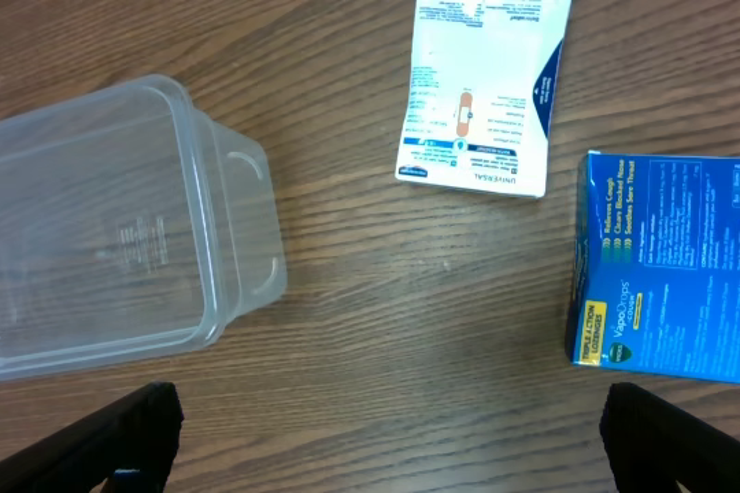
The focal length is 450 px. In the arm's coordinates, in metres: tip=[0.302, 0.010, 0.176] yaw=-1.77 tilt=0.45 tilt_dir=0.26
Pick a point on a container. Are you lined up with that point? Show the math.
Container: pixel (117, 240)
Spot straight below the gripper: (449, 292)
Gap right in the picture ≈ -0.251 m
Gap up in the picture ≈ 0.031 m
Picture right, in the arm's axes = (cos(yaw), sin(yaw)) = (cos(-1.77), sin(-1.77)) = (-0.198, -0.980)
Picture up, in the arm's axes = (-sin(yaw), cos(yaw)) = (0.980, -0.198)
Move = gap right · picture right + gap up · picture up = -0.251 · (-0.198, -0.980) + 0.031 · (0.980, -0.198) = (0.080, 0.240) m
Target = tip + move = (0.302, 0.010) + (0.080, 0.240) = (0.382, 0.250) m
Distance to move = √(0.080² + 0.240²) = 0.253 m
Lined up (within 0.02 m)? 0.253 ≥ 0.02, so no
